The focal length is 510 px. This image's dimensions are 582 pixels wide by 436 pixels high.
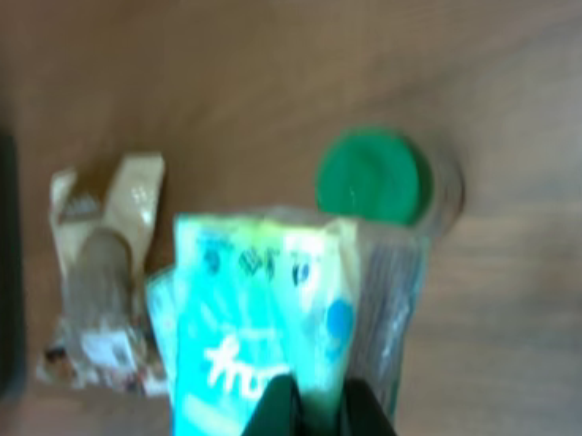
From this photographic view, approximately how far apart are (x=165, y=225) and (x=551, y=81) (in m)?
0.35

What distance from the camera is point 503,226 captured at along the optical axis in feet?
1.04

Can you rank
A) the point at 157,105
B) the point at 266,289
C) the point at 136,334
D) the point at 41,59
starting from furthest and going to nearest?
the point at 41,59
the point at 157,105
the point at 136,334
the point at 266,289

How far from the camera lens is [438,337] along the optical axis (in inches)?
13.45

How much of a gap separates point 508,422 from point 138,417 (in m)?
0.36

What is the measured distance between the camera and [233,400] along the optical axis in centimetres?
10.5

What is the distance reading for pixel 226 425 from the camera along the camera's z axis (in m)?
0.11

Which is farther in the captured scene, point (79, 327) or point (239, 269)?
point (79, 327)

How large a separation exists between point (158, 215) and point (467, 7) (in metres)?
0.33

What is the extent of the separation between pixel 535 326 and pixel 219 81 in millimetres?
328

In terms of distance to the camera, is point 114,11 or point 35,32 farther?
point 35,32

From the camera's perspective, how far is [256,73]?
43.9 centimetres

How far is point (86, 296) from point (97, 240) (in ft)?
0.17

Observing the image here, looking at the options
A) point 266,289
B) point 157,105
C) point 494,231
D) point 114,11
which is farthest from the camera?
point 114,11

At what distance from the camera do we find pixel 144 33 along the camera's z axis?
1.723 ft

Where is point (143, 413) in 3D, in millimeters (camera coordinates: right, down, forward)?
(-142, 190, 513)

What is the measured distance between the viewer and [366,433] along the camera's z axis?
0.07 m

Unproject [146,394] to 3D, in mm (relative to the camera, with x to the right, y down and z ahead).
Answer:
(-131, 161, 481)

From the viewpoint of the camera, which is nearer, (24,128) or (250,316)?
(250,316)

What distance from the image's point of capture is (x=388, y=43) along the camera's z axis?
0.37 m

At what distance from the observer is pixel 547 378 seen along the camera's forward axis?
30.1 centimetres

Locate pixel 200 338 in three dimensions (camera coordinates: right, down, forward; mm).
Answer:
(-19, 25, 110)

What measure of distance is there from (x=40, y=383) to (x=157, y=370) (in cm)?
22.6
